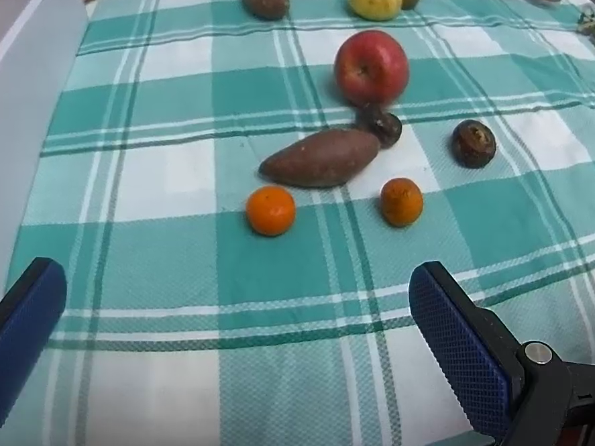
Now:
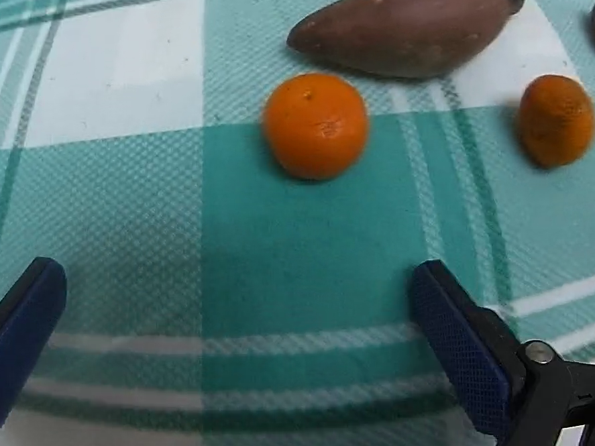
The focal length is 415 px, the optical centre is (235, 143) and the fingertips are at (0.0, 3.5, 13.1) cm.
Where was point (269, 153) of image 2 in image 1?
[249, 224]
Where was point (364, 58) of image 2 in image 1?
[295, 178]
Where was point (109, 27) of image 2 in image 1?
[158, 157]
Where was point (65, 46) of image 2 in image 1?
[131, 167]
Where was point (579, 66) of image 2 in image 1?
[436, 169]
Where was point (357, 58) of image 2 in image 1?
[292, 178]
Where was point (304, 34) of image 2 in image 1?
[267, 166]
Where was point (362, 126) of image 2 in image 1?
[293, 210]
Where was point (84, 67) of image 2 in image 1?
[146, 180]
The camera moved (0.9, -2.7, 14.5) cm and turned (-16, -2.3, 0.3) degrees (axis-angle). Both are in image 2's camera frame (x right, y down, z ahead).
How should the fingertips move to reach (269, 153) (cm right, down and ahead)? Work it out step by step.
Match in image 1: (249, 224)
Lens distortion: small
Corrected for the turn = (249, 224) rotated by (16, 2.3, -0.3) degrees = (266, 107)
Shift in y = 107 − 153 = -46 px
Pixels from centre = 107 − 143 = -36 px
Depth = (focal length × move down − pixels from centre × move ahead) / shift = (415 × (-2.7) − (-36) × 14.5) / (-46) = (-1120.5 − (-522)) / (-46) = -598.5 / (-46) = 13.0 cm
Right of the camera = (x − centre x) × depth / focal length = (269 − 235) × 13.0 / 415 = 1.1 cm
Down from the camera = (y − centre y) × depth / focal length = (153 − 143) × 13.0 / 415 = 0.3 cm
Offset = (right, down, depth) − fingertips = (1.1, 0.3, 13.0) − (0.0, 3.5, 13.1) = (1.1, -3.2, -0.1) cm
Between the fingers? no
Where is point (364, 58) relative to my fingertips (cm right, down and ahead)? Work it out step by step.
Match in image 1: (295, 178)
Lens distortion: too large to triangulate
Depth by eye ≈ 13.6 cm
Right of the camera ≈ 4.4 cm
Down from the camera ≈ -3.0 cm
Offset = (right, down, depth) − fingertips = (4.4, -3.0, 13.6) − (0.0, 3.5, 13.1) = (4.4, -6.5, 0.5) cm
Between the fingers? no
